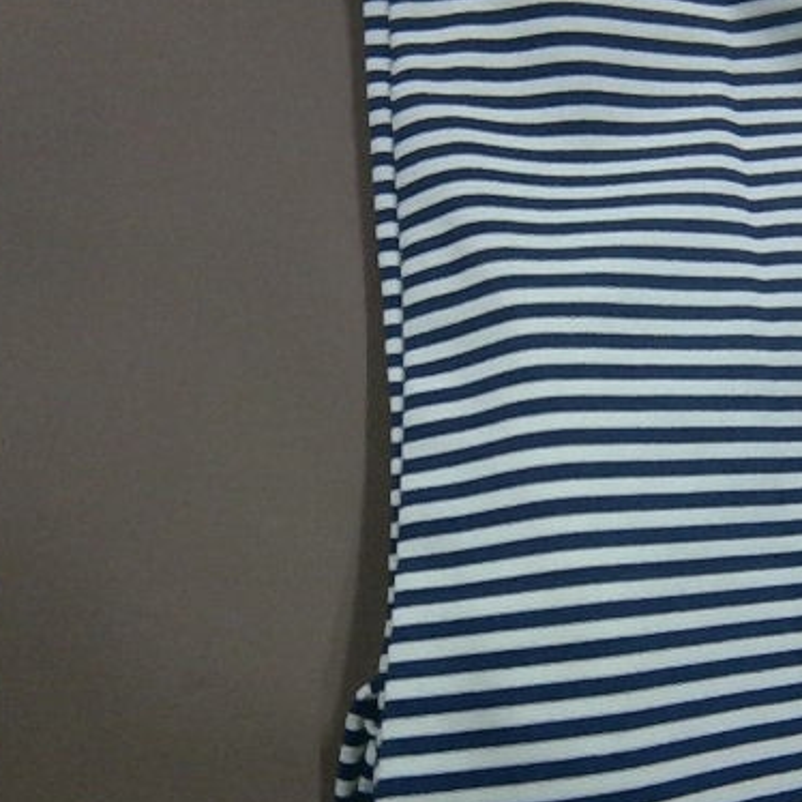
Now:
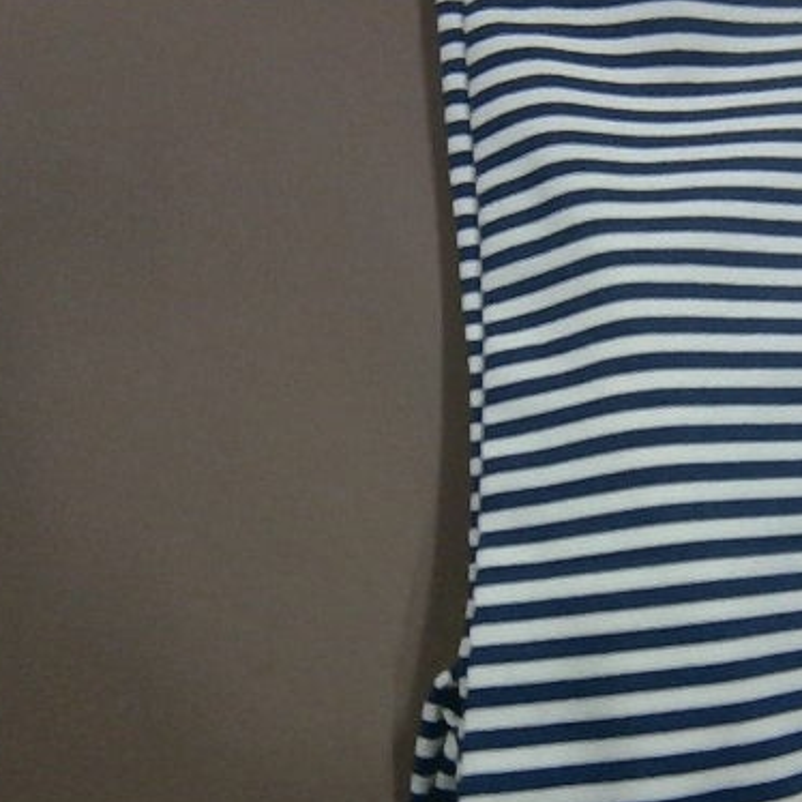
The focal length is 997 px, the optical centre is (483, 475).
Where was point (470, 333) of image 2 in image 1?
[392, 375]
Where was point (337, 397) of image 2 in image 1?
[272, 432]
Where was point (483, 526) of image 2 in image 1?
[401, 552]
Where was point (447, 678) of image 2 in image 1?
[367, 691]
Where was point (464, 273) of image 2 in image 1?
[388, 318]
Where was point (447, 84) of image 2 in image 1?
[375, 145]
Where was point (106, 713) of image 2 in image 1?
[52, 723]
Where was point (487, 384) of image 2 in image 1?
[407, 423]
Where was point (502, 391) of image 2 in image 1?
[420, 429]
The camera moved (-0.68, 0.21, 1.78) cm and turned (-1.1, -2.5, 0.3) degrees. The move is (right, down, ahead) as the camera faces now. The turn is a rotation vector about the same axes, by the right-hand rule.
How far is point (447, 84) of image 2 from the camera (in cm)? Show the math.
Match in image 1: (375, 145)
Lens distortion: small
Without the rotation = (375, 145) rotated by (1.1, 2.5, -0.3) degrees = (416, 125)
Disparity in y = 125 - 84 = 41 px
Pixels from centre = 125 - 475 = -350 px
Depth = (focal length · move down - pixels from centre · move ahead) / disparity = (997 · 0.21 - (-350) · 1.78) / 41 = (209.37 - (-623)) / 41 = 832.37 / 41 = 20.3 cm
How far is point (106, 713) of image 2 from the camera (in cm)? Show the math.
Match in image 1: (52, 723)
Lens distortion: small
Without the rotation = (52, 723) rotated by (1.1, 2.5, -0.3) degrees = (106, 701)
Disparity in y = 701 - 713 = -12 px
Pixels from centre = 701 - 475 = 226 px
Depth = (focal length · move down - pixels from centre · move ahead) / disparity = (997 · 0.21 - 226 · 1.78) / (-12) = (209.37 - 402.28) / (-12) = -192.91 / (-12) = 16.1 cm
